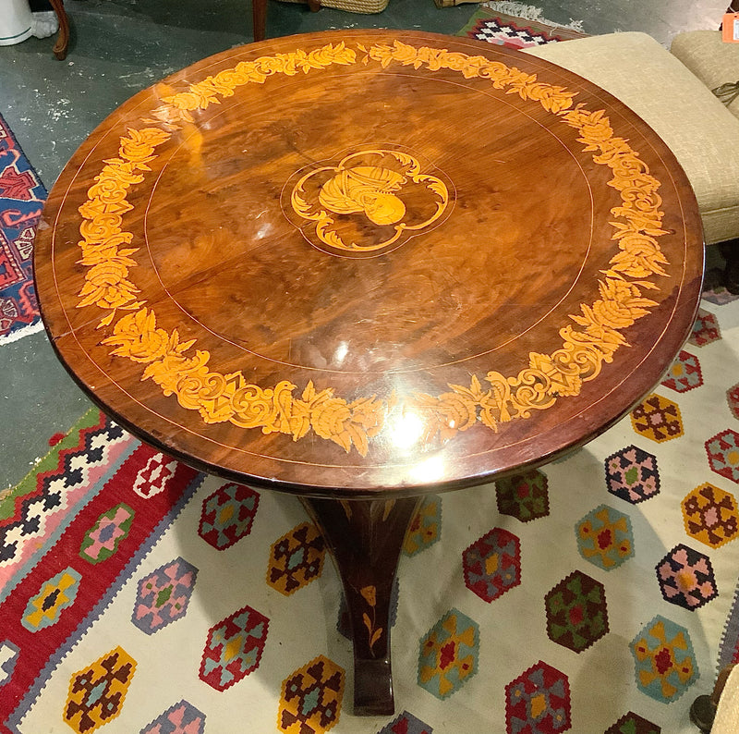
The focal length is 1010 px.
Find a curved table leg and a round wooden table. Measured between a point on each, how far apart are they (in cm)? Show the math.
Curved table leg: pixel (368, 584), depth ≈ 165.4 cm
Round wooden table: pixel (368, 275), depth ≈ 144.0 cm
Gap in the image plane ≈ 48.7 cm
Depth gap = 165.4 − 144.0 = 21.4 cm
Straight-line distance = √(gap in the image plane² + depth gap²) = √(48.7² + 21.4²) = 53.2 cm
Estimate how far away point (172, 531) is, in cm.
185.0
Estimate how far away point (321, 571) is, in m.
1.793
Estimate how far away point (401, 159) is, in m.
1.592
